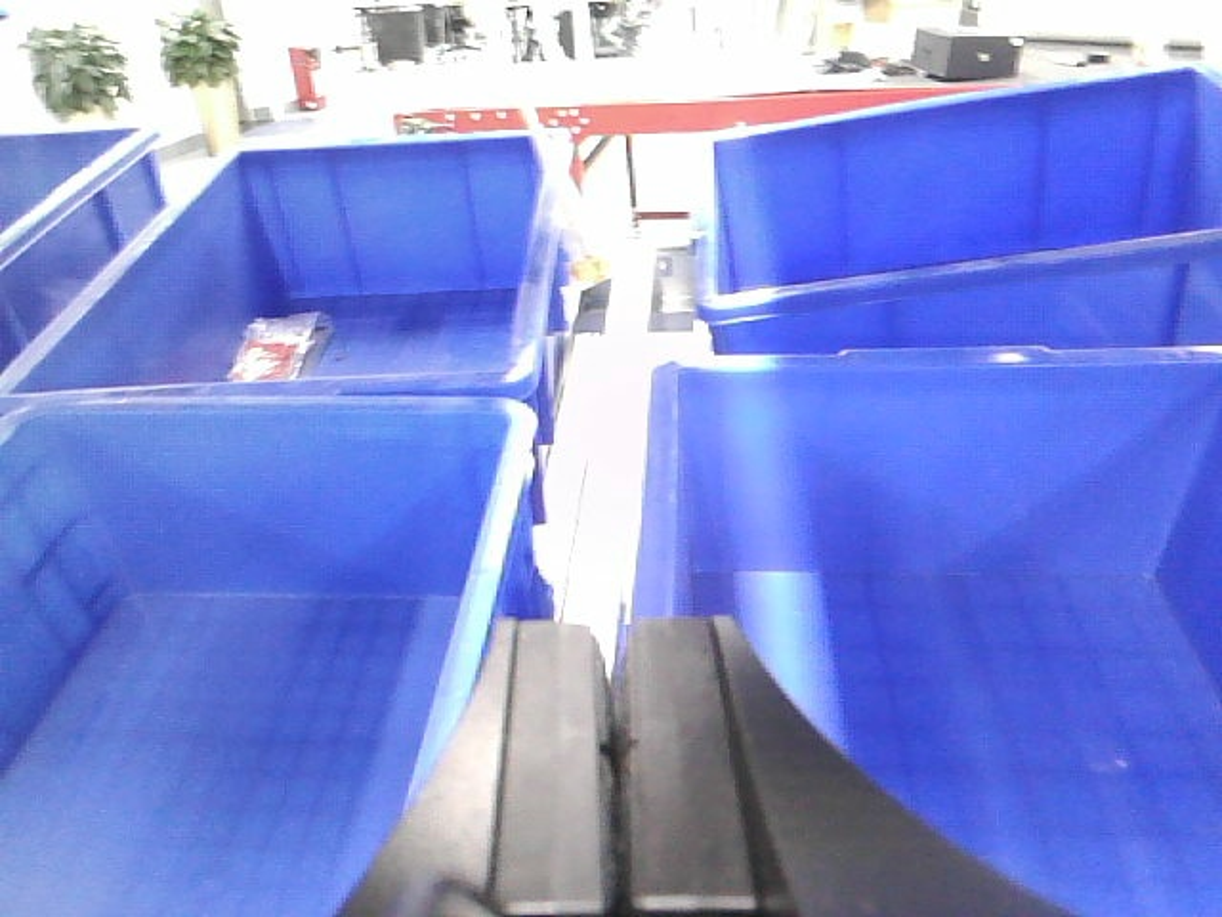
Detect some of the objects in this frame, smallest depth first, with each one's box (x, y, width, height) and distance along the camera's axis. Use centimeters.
- blue plastic bin: [0, 397, 550, 520], 63.0 cm
- blue plastic bin: [632, 350, 590, 567], 63.7 cm
- blue plastic bin: [0, 130, 164, 239], 78.2 cm
- red and white package: [227, 311, 103, 71], 88.6 cm
- blue plastic bin: [699, 69, 523, 284], 88.8 cm
- blue plastic bin: [0, 134, 558, 307], 97.2 cm

